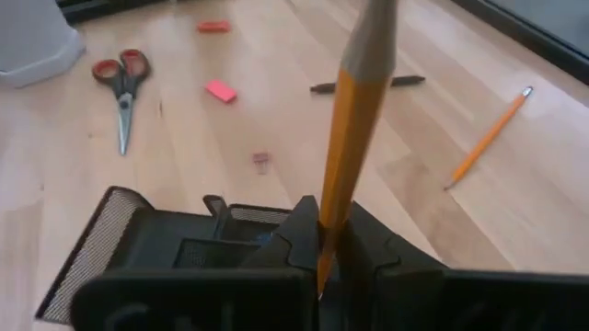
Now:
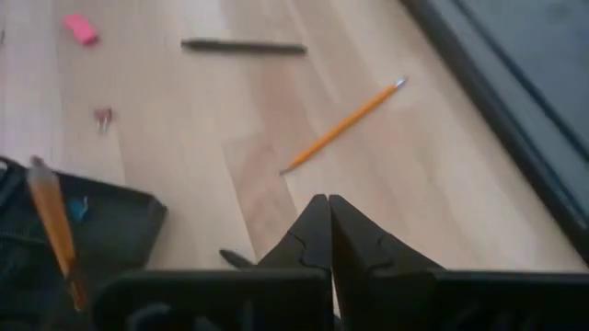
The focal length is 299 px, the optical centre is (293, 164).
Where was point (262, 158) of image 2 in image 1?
[420, 177]
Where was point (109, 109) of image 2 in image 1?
[265, 153]
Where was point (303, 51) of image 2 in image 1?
[420, 80]
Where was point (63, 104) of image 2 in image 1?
[222, 152]
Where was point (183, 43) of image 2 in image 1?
[312, 90]
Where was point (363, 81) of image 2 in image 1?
[488, 97]
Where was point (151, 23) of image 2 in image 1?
[277, 78]
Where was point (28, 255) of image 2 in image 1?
hidden
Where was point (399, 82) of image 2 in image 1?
[526, 92]
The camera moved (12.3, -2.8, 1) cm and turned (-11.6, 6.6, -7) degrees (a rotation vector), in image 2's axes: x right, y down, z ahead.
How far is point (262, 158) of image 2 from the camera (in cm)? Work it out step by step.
In image 1: (420, 177)
Lens distortion: small
With the camera's turn undone = (420, 177) rotated by (11.6, -6.6, 7) degrees = (383, 130)
Disparity in x = 383 - 262 = 121 px
Pixels from centre = 383 - 293 = 90 px
Depth = (focal length * move right - pixels from centre * move ahead) / disparity = (299 * 12.3 - 90 * 1) / 121 = (3677.7 - 90) / 121 = 3587.7 / 121 = 29.7 cm
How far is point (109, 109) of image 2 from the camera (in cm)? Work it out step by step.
In image 1: (265, 153)
Lens distortion: small
With the camera's turn undone = (265, 153) rotated by (11.6, -6.6, 7) degrees = (234, 85)
Disparity in x = 234 - 109 = 125 px
Pixels from centre = 234 - 293 = -59 px
Depth = (focal length * move right - pixels from centre * move ahead) / disparity = (299 * 12.3 - (-59) * 1) / 125 = (3677.7 - (-59)) / 125 = 3736.7 / 125 = 29.9 cm
